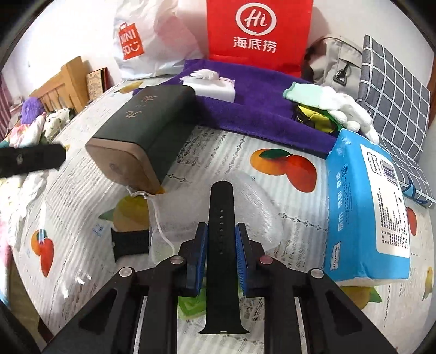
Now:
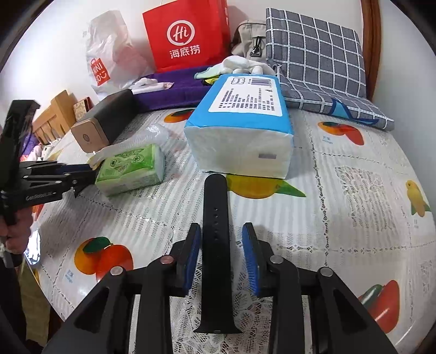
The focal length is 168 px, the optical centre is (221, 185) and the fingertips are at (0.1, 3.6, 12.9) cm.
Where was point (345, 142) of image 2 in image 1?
[408, 234]
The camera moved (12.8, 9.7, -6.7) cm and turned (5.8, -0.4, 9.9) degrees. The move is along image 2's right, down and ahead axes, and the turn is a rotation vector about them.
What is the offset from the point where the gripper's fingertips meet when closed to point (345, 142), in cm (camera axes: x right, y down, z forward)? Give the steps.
Same point in image 1: (408, 234)
Lens distortion: too large to triangulate
Estimated depth ~ 18.2 cm
Right of the camera ~ 17.2 cm
Down from the camera ~ -5.9 cm
From the fingertips = (right, down, depth) - fingertips = (17.2, -5.9, 18.2) - (0.1, 3.6, 12.9) = (17.1, -9.5, 5.3) cm
Would closing now pinch that exact spot? no
